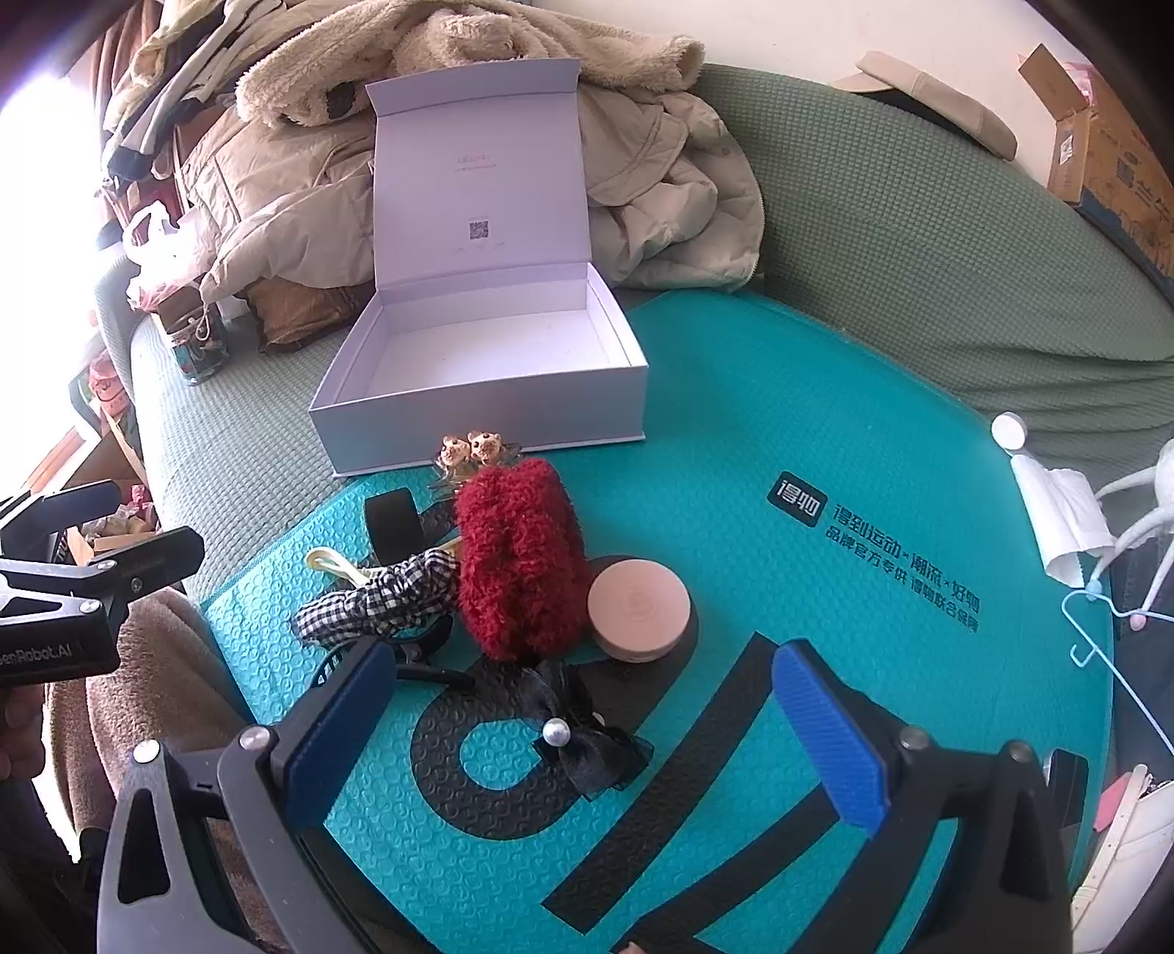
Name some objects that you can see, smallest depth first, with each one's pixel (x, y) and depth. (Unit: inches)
black bow hair clip: [596, 756], 5.9 in
red fluffy headband: [525, 574], 7.1 in
black white checkered headband: [411, 593], 7.6 in
pink round compact: [638, 610], 8.4 in
beige jacket: [675, 201], 16.6 in
white cardboard box: [489, 310], 17.1 in

